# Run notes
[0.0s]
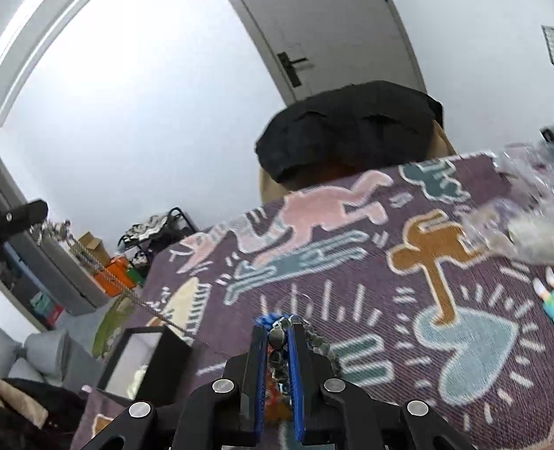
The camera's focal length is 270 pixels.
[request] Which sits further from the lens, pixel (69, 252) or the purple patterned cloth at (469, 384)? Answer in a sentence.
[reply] As for the purple patterned cloth at (469, 384) and pixel (69, 252), the farther away is pixel (69, 252).
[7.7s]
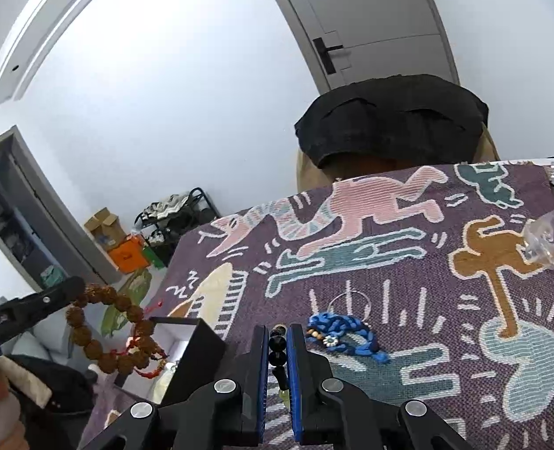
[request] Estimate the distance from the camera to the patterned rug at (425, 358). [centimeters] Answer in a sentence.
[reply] Seen from the camera, the patterned rug at (425, 358) lies at a depth of 20 centimeters.
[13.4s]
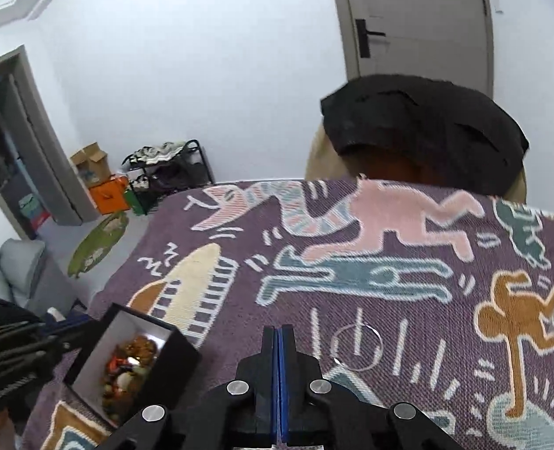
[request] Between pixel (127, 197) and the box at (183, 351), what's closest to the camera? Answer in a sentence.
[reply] Measured from the camera, the closer of pixel (127, 197) and the box at (183, 351) is the box at (183, 351).
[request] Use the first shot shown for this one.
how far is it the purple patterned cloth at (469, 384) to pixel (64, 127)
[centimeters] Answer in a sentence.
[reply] The distance separating the purple patterned cloth at (469, 384) and pixel (64, 127) is roughly 256 centimeters.
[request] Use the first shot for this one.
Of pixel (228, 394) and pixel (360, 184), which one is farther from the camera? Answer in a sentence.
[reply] Between pixel (360, 184) and pixel (228, 394), the object deeper in the scene is pixel (360, 184).
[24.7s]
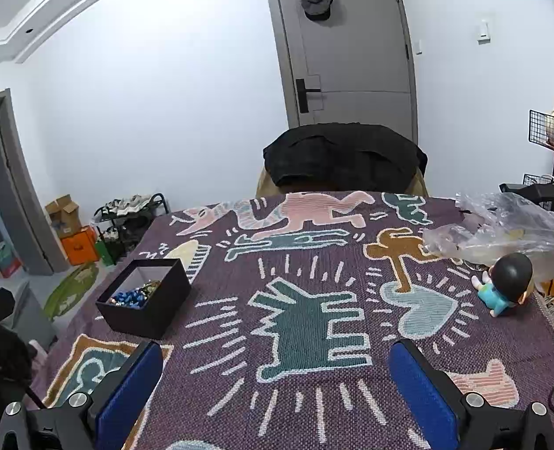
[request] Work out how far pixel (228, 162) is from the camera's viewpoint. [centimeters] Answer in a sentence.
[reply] From the lens, pixel (228, 162) is about 188 centimeters away.
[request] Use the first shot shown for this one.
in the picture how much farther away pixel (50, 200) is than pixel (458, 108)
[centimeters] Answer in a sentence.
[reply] Pixel (50, 200) sits deeper in the scene than pixel (458, 108), by 89 centimeters.
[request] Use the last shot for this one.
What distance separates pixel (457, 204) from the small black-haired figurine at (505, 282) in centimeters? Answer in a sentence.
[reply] The distance from pixel (457, 204) to the small black-haired figurine at (505, 282) is 24 centimeters.
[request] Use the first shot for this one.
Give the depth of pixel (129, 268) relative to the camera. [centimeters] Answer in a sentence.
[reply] Pixel (129, 268) appears at a camera distance of 219 centimeters.
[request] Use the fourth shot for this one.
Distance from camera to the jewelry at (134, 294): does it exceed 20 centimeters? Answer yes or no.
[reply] yes
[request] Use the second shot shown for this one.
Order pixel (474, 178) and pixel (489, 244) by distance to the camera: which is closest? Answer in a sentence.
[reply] Of pixel (474, 178) and pixel (489, 244), the camera is closer to pixel (489, 244).
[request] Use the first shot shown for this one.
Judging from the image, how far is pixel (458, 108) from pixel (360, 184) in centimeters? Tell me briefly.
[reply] Straight-line distance, pixel (458, 108) to pixel (360, 184): 114 centimeters.
